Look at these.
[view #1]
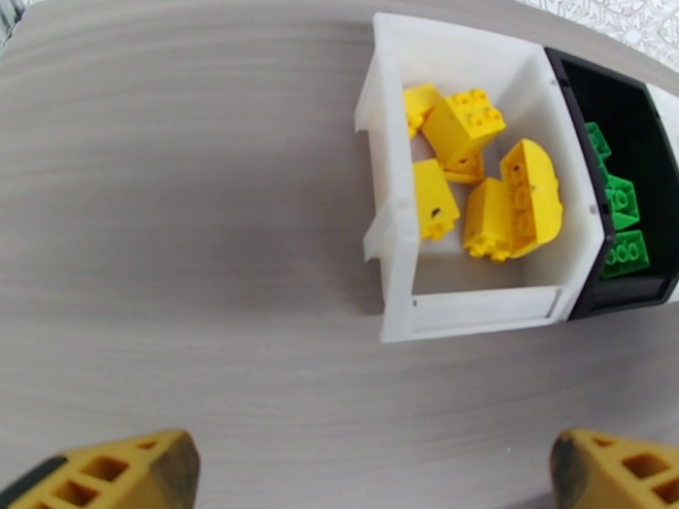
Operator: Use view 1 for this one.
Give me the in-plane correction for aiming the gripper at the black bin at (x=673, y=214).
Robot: right: 23.7 centimetres and up: 0.8 centimetres
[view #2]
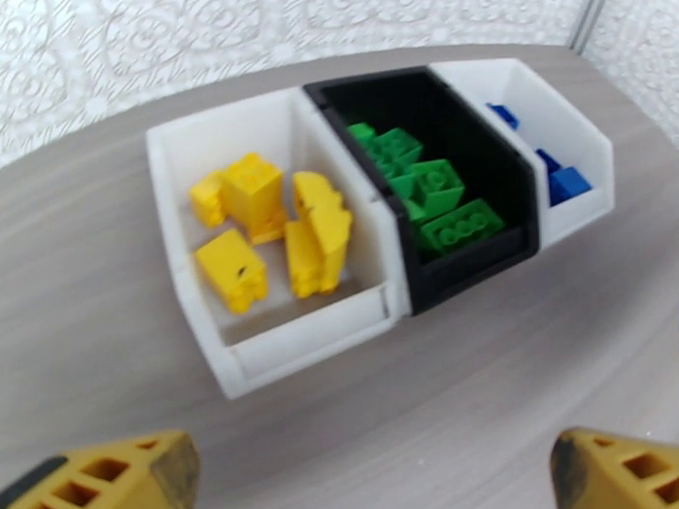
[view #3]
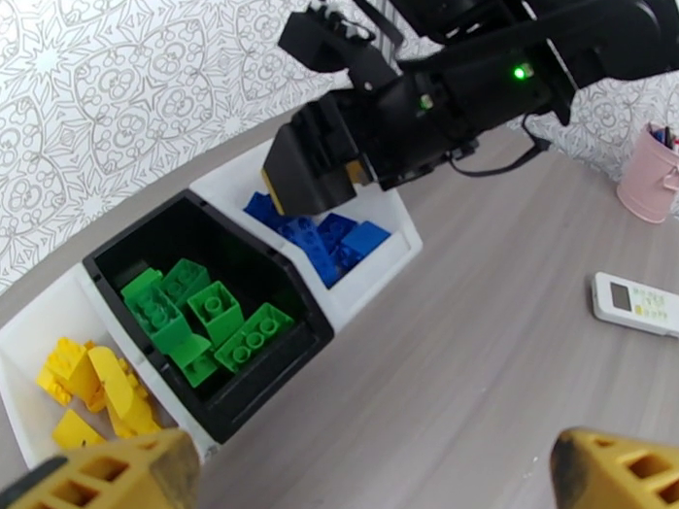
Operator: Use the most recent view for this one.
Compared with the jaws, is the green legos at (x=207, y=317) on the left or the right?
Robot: left
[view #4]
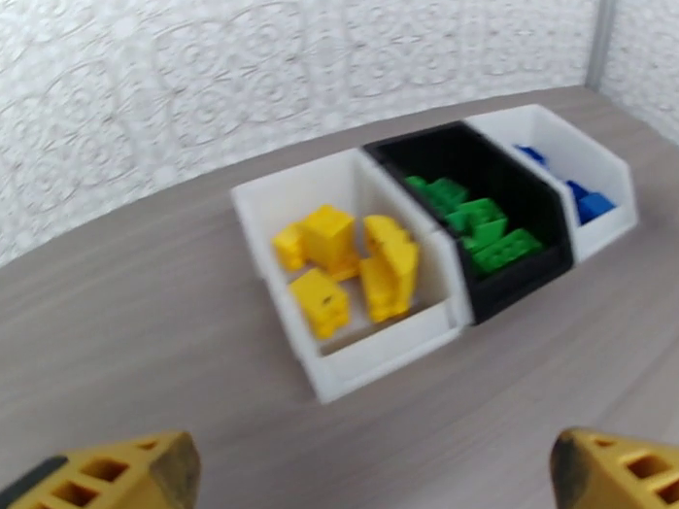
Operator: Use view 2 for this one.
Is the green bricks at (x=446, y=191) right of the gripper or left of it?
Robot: right
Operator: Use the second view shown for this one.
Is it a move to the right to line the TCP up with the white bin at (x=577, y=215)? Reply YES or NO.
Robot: YES
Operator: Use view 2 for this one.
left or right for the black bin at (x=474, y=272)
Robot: right
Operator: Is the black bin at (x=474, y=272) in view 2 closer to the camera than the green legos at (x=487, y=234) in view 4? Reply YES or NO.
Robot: YES
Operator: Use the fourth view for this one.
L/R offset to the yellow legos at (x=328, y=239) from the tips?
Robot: left: 2.9 centimetres
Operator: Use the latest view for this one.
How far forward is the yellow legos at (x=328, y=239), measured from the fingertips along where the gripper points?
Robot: approximately 23.3 centimetres
